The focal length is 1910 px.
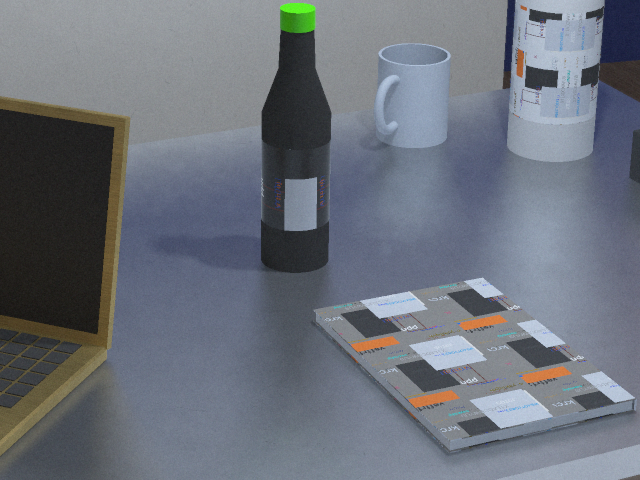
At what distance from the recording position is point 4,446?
1.374 meters

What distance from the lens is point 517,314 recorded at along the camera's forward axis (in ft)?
5.169

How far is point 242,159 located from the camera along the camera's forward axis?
6.280ft

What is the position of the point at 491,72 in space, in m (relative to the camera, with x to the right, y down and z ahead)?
(0.212, -0.207, 2.363)

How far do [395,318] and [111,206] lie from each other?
0.254 m

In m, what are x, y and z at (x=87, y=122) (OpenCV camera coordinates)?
(-0.181, -0.091, 1.483)

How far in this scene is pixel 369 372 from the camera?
1.498 meters

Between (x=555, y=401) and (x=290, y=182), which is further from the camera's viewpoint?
(x=290, y=182)

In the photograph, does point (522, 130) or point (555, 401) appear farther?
point (522, 130)

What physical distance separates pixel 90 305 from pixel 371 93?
2.820 feet

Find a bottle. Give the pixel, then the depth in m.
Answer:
[295, 152], 1.623 m

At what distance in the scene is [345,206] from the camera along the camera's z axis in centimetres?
180.7

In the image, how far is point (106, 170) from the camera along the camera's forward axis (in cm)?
148.3

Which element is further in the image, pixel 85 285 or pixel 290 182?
pixel 290 182

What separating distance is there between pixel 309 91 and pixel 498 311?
244mm

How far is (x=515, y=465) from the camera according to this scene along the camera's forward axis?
1373 millimetres

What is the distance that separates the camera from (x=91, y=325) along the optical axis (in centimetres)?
150.8

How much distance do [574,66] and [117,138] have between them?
58.3cm

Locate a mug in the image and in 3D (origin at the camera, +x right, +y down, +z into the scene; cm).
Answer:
[412,95], at (9.3, -14.6, 192.8)
